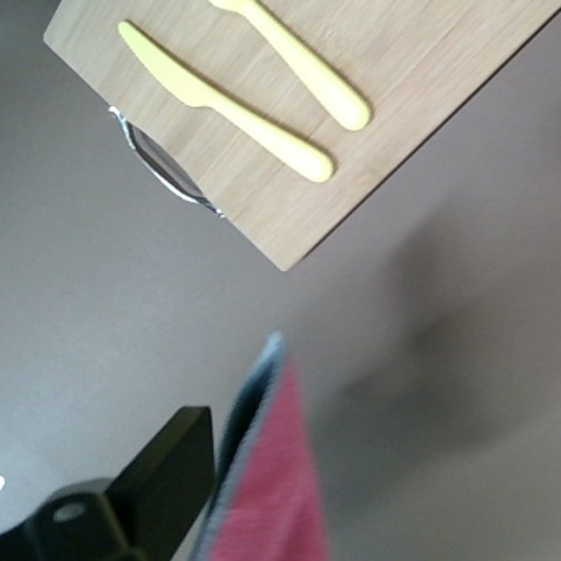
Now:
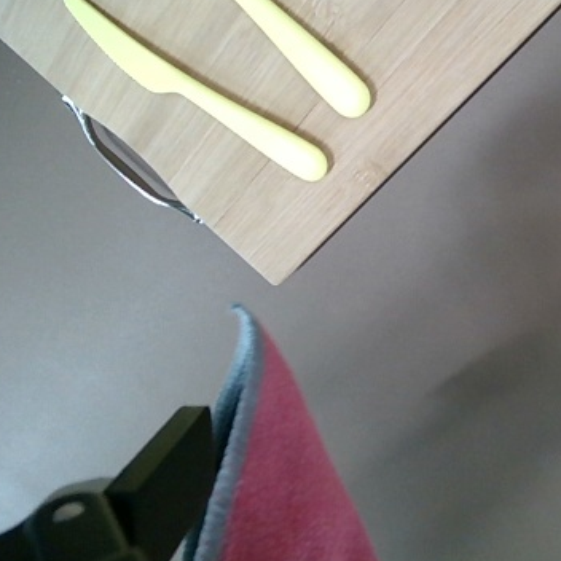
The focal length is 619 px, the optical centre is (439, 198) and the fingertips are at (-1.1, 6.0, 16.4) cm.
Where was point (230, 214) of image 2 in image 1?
[248, 209]
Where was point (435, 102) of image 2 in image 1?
[422, 120]
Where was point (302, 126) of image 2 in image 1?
[312, 136]
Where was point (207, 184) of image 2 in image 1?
[230, 183]
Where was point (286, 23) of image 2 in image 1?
[302, 52]
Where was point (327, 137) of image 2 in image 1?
[333, 146]
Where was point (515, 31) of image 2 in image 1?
[487, 64]
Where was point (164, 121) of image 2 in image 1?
[197, 130]
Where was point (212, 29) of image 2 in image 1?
[241, 55]
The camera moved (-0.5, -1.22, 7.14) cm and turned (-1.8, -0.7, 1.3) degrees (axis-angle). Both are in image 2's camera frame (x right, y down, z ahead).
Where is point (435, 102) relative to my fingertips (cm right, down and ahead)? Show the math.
Same point in image 1: (422, 120)
Lens distortion: small
With the camera's turn undone = (422, 120) rotated by (1.8, 0.7, -1.3) degrees = (428, 101)
Parallax in x = 428 - 435 = -7 px, too small to triangulate
Depth ≈ 31.4 cm
Right of the camera = (x - centre x) × depth / focal length = (435 - 439) × 31.4 / 619 = -0.2 cm
Down from the camera = (y - centre y) × depth / focal length = (102 - 198) × 31.4 / 619 = -4.9 cm
From the fingertips = (right, down, depth) - fingertips = (-0.2, -4.9, 31.4) - (-1.1, 6.0, 16.4) = (0.9, -10.9, 15.0) cm
Between the fingers? no
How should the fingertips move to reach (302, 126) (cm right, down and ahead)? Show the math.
Same point in image 1: (312, 136)
Lens distortion: small
With the camera's turn undone = (312, 136) rotated by (1.8, 0.7, -1.3) degrees = (318, 119)
Parallax in x = 318 - 302 = 16 px
Pixels from centre = 318 - 439 = -121 px
Depth = (focal length × move right - pixels from centre × move ahead) / parallax = (619 × (-0.5) - (-121) × 7.14) / 16 = (-309.5 - (-863.94)) / 16 = 554.44 / 16 = 34.7 cm
Right of the camera = (x - centre x) × depth / focal length = (302 - 439) × 34.7 / 619 = -7.7 cm
Down from the camera = (y - centre y) × depth / focal length = (126 - 198) × 34.7 / 619 = -4.0 cm
From the fingertips = (right, down, depth) - fingertips = (-7.7, -4.0, 34.7) - (-1.1, 6.0, 16.4) = (-6.6, -10.0, 18.3) cm
Between the fingers? no
